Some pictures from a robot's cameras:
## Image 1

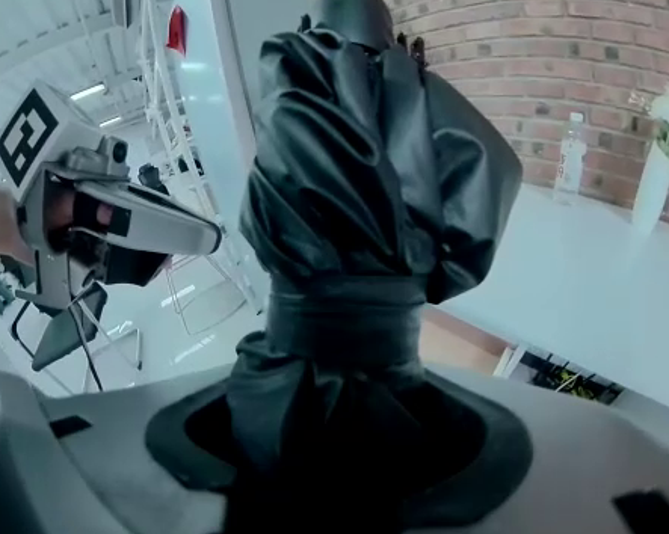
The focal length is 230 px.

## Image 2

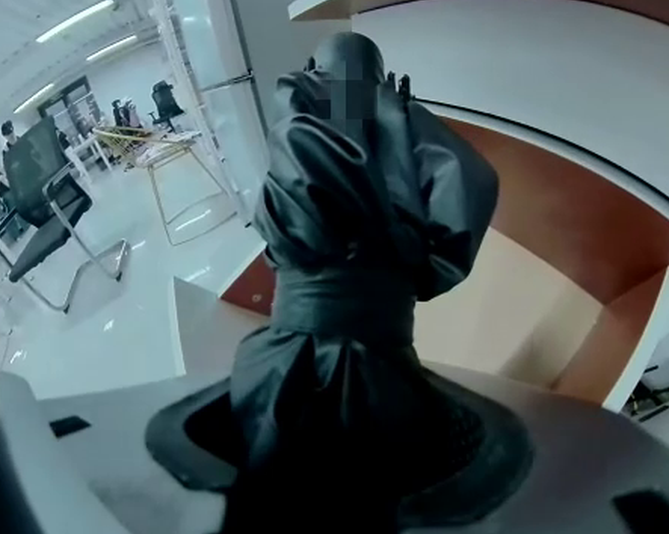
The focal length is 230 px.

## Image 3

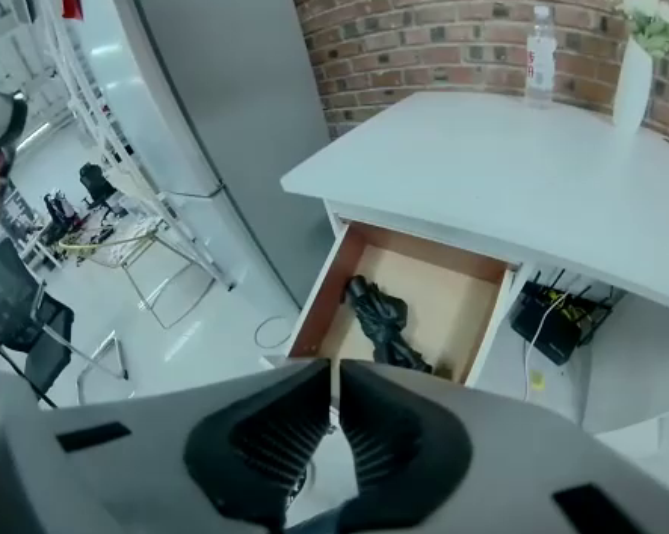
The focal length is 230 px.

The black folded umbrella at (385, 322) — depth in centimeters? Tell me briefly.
I'd say 37.7cm.
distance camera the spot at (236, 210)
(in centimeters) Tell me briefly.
59.5cm or so.
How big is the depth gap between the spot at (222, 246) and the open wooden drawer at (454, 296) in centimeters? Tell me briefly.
It's 37.5cm farther away.
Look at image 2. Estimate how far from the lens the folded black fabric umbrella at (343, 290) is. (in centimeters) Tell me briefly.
8.7cm from the camera.
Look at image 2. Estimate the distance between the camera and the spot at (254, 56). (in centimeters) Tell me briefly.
About 33.4cm from the camera.
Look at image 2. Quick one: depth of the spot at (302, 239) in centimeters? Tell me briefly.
8.6cm from the camera.
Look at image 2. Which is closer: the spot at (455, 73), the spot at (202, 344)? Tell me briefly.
Pretty sure it's the spot at (455, 73).
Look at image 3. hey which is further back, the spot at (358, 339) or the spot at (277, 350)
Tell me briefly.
My answer is the spot at (277, 350).
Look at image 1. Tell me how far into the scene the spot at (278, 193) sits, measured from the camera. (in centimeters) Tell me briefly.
Roughly 8.7cm from the viewpoint.
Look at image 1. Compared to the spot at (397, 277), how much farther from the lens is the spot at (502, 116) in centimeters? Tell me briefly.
Roughly 40.6cm farther from the camera.
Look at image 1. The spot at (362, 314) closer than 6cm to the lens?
no
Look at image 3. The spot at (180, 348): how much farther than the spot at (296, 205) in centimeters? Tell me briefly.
Something like 28.7cm.
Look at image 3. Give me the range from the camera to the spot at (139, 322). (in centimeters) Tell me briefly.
I'd say 123.9cm.
